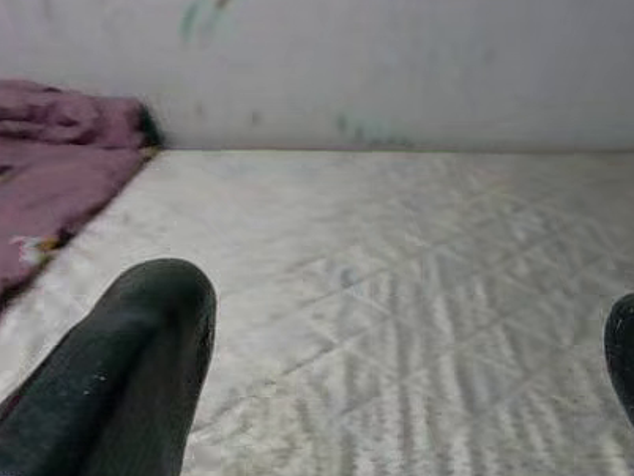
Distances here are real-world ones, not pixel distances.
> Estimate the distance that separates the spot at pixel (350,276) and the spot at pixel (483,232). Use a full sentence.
The distance from the spot at pixel (350,276) to the spot at pixel (483,232) is 10.0 inches.
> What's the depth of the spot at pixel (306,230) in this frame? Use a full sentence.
Along the camera's viewing axis, the spot at pixel (306,230) is 40.7 inches out.
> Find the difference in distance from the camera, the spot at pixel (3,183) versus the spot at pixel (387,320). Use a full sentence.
The depth of the spot at pixel (3,183) minus the depth of the spot at pixel (387,320) comes out to 14.5 inches.
